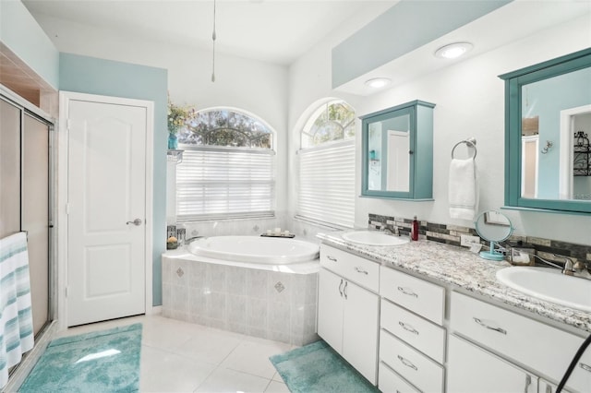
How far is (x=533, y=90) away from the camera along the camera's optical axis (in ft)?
4.99

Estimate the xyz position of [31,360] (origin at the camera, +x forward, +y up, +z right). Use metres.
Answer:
(2.12, -1.16, -1.86)

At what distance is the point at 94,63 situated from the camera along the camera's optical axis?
2.78 m

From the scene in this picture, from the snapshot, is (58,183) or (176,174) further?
(176,174)

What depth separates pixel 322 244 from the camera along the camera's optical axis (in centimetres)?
243

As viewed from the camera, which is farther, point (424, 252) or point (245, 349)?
point (245, 349)

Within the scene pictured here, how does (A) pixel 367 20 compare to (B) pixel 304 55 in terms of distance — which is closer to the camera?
(A) pixel 367 20

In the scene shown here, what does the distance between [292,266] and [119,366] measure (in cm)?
149

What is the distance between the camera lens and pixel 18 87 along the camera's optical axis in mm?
2566

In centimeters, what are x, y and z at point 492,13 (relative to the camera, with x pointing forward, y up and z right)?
(148, 90, 97)

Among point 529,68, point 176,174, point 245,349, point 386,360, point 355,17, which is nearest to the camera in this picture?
point 529,68

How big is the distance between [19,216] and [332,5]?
9.92 ft

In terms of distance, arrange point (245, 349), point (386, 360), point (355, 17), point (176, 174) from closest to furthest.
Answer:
point (386, 360) → point (245, 349) → point (355, 17) → point (176, 174)

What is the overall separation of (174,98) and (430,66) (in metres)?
2.80

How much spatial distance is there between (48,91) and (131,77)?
68 cm

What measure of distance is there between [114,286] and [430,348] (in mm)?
2827

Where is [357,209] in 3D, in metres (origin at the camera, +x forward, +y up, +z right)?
(3.01, -0.13, 0.63)

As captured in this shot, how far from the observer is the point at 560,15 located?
4.82 feet

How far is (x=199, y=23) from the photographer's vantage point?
3096 millimetres

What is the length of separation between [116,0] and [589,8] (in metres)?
3.42

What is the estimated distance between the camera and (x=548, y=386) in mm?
1045

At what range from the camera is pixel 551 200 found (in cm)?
144

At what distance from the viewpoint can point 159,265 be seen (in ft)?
10.1
